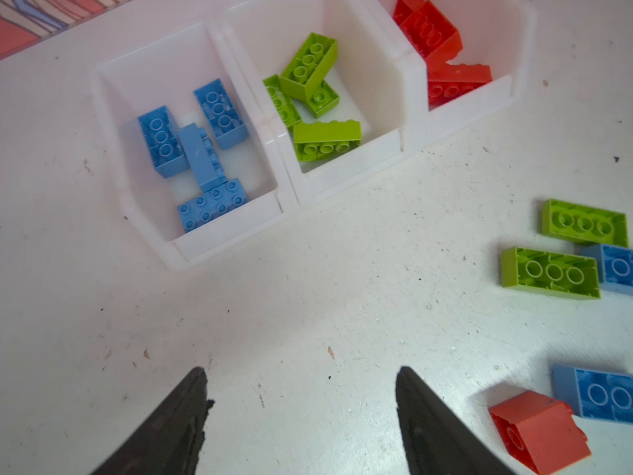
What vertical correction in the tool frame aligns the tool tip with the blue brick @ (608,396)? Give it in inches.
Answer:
The gripper should go 4.1 inches down.
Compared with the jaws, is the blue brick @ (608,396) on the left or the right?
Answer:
Right, as far as I can tell.
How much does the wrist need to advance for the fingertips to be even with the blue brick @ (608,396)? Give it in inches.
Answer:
It's 2.4 inches.
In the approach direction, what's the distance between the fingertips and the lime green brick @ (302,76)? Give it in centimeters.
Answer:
Around 23.8 centimeters forward.
